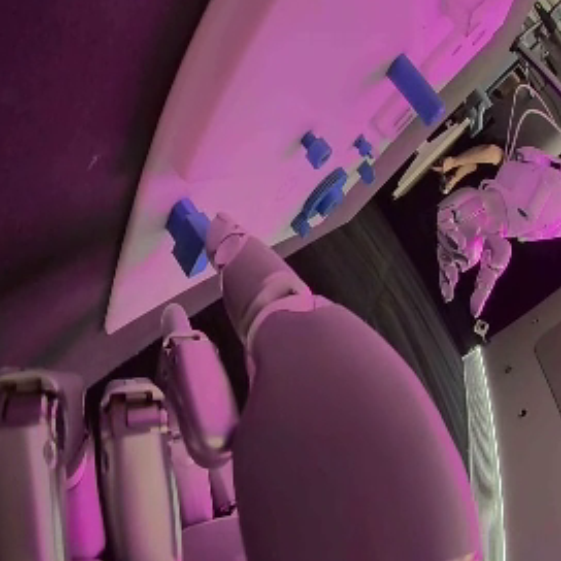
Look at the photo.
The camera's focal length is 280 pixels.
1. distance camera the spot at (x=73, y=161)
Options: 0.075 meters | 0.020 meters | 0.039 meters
0.075 meters
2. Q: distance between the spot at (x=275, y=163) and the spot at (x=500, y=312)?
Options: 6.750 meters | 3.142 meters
3.142 meters
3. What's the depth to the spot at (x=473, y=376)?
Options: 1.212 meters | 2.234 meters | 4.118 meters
2.234 meters
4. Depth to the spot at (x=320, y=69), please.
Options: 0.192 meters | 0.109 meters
0.109 meters
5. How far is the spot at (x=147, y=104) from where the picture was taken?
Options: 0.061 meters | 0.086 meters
0.086 meters
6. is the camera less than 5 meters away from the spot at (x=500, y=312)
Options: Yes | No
Yes
